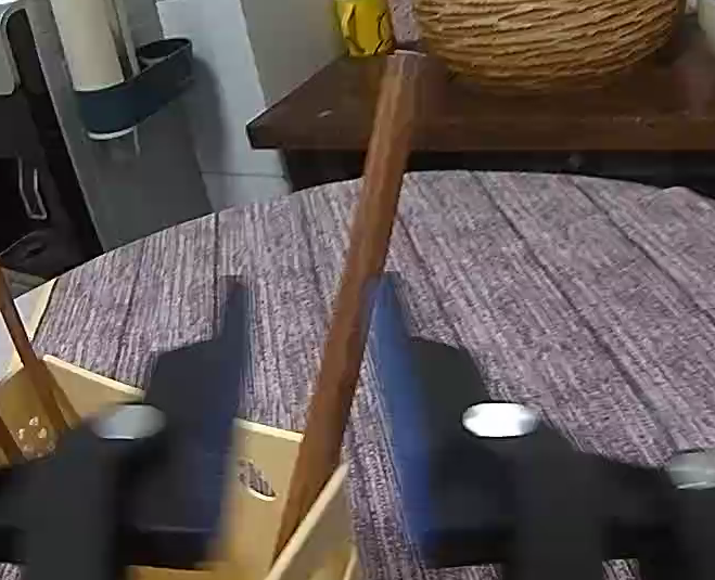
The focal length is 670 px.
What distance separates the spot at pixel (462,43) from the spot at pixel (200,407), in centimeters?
73.4
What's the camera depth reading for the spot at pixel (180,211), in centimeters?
104.2
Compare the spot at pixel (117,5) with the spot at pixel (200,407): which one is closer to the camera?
spot at pixel (200,407)
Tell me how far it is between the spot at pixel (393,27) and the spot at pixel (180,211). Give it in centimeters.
46.4
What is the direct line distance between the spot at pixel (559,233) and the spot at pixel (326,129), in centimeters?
40.8
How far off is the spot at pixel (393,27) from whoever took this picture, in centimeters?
103.9
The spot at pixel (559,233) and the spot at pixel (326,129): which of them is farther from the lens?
spot at pixel (326,129)
